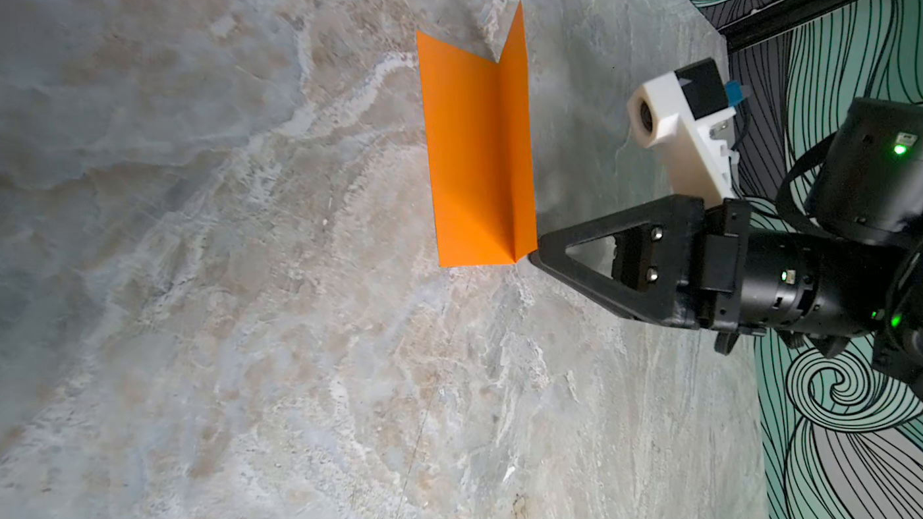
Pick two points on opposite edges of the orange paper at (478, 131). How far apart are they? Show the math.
True span ≈ 12.0 cm
Endpoints: (472, 54), (490, 264)
Apparent span = √((490 - 472)² + (264 - 54)²) = 211 px
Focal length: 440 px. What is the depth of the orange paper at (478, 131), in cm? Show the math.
Depth = focal length × true span / apparent span = 440 × 12.0 / 211 = 25.0 cm
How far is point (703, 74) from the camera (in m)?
0.27
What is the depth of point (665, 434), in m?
0.42
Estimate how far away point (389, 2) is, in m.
0.23
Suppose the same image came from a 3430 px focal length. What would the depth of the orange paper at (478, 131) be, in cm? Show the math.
Depth = focal length × true span / apparent span = 3430 × 12.0 / 211 = 195.1 cm
